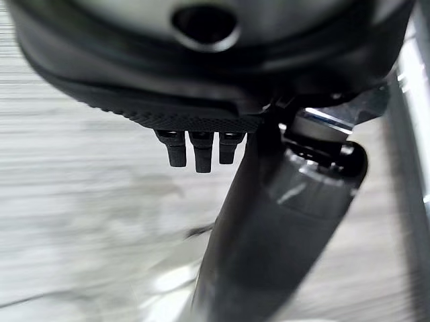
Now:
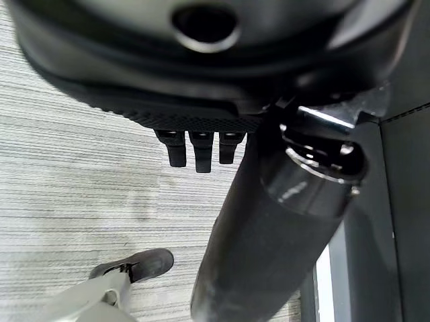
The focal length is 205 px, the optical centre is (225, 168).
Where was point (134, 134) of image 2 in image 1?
hidden
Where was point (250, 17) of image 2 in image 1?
on the gripper
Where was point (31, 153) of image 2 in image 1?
hidden
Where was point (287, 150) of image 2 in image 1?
moved
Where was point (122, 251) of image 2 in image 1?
hidden
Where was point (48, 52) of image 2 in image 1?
on the gripper
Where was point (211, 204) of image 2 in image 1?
hidden
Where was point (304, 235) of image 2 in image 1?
on the gripper
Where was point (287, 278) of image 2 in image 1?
on the gripper
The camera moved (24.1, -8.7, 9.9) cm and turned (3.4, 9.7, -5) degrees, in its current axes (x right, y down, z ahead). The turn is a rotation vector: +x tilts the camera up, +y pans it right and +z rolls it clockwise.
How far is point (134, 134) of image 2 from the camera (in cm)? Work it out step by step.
Same point in image 1: hidden, so can't triangulate
Depth by eye ≈ 60.0 cm
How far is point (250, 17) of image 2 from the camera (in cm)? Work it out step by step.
Same point in image 1: it moves with the camera, so can't triangulate
Depth by eye ≈ 4.2 cm
